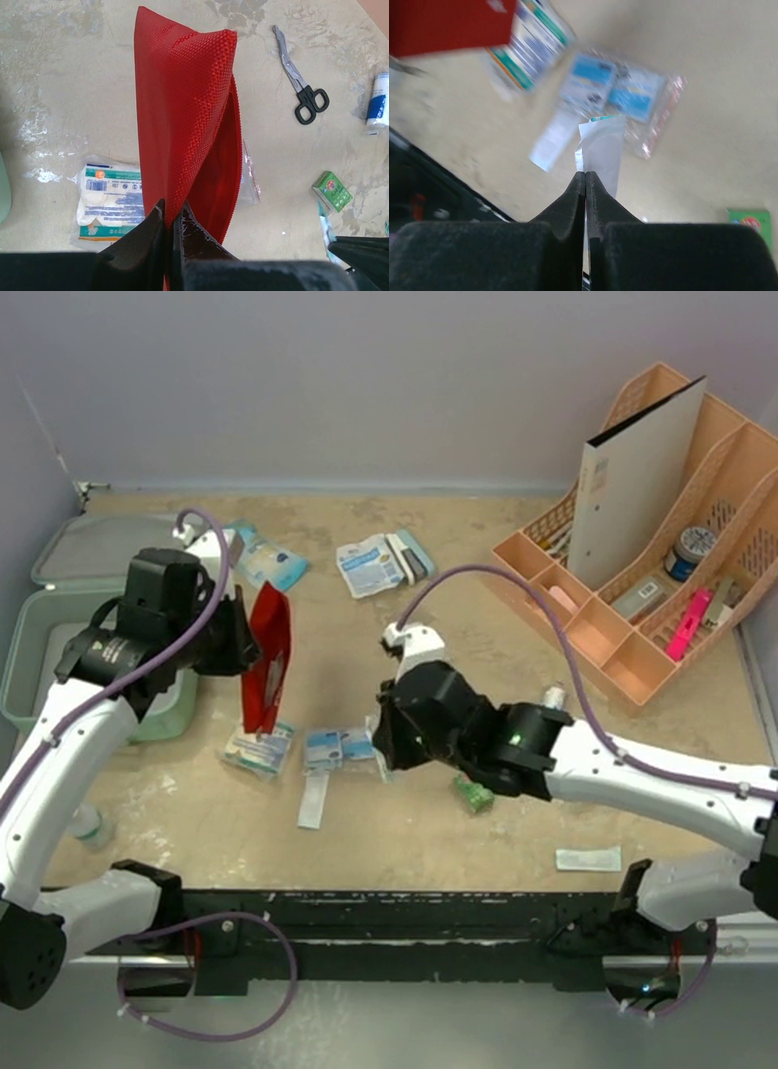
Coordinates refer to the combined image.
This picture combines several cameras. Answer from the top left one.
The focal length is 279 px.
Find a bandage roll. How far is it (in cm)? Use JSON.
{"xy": [383, 96], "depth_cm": 42.1}
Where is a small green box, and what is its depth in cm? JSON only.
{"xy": [332, 191], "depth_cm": 40.8}
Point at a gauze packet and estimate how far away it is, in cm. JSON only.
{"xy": [107, 200], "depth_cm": 31.9}
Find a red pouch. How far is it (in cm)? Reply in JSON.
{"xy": [182, 110], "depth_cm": 9.6}
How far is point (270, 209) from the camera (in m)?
0.399
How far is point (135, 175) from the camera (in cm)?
32.7
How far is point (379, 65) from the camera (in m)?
0.446
